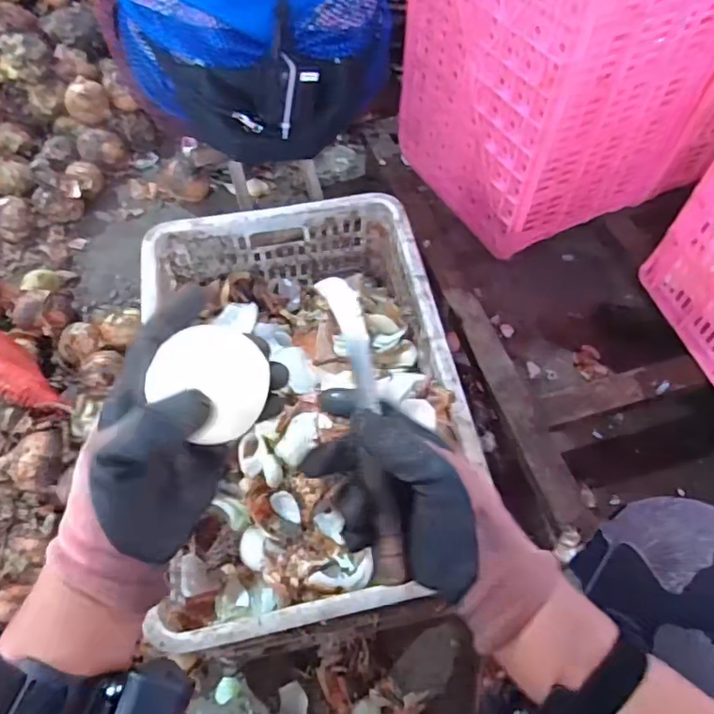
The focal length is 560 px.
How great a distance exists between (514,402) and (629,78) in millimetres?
444

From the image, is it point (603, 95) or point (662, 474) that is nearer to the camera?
point (603, 95)

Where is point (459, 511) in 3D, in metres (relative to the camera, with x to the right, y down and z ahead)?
(0.058, 0.087, 0.315)

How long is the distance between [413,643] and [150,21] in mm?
899

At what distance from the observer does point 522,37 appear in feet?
2.236

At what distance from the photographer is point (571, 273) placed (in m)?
1.120

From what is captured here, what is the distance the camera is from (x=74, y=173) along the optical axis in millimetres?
1088

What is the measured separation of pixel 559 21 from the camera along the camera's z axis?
62.0cm

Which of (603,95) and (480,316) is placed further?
(480,316)

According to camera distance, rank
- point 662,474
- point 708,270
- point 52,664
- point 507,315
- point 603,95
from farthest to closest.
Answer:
point 507,315 → point 662,474 → point 708,270 → point 603,95 → point 52,664

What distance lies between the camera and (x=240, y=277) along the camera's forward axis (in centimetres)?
81.7

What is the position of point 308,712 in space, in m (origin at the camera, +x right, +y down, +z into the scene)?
(-0.062, 0.454, 0.715)

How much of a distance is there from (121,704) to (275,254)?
0.641 metres

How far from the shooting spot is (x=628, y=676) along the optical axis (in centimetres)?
29.5

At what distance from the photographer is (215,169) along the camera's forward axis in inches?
46.06

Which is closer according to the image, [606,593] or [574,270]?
[606,593]

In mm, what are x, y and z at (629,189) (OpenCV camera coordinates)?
(453, -279, 930)

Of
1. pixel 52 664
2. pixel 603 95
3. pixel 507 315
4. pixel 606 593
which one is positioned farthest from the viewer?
pixel 507 315

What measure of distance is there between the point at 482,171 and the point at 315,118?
0.267 meters

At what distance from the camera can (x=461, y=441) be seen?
23.99 inches

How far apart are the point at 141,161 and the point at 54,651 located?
1.083 metres

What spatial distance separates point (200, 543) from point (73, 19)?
102.8 centimetres

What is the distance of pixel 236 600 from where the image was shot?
1.968ft
